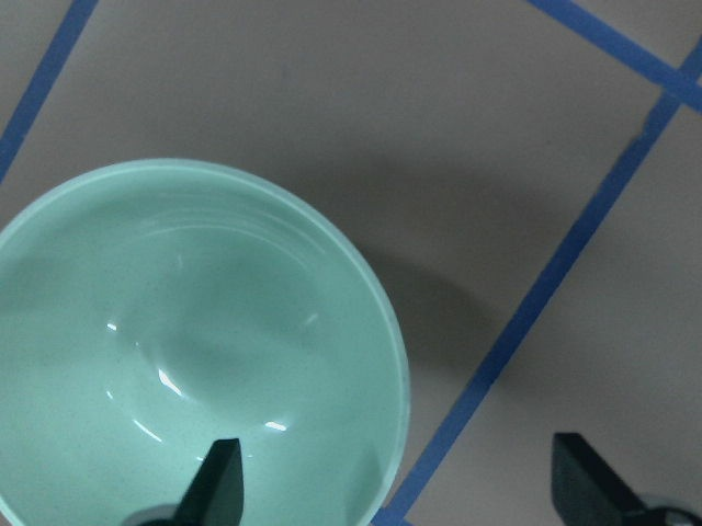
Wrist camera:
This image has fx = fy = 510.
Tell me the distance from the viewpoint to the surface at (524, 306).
0.222 m, roughly.
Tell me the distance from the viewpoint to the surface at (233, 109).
0.217 m, roughly.
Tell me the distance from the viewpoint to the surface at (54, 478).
0.178 m, roughly.
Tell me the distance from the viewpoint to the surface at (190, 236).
0.206 m, roughly.
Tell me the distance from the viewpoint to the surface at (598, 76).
0.211 m, roughly.
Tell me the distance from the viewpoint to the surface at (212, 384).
0.218 m, roughly.
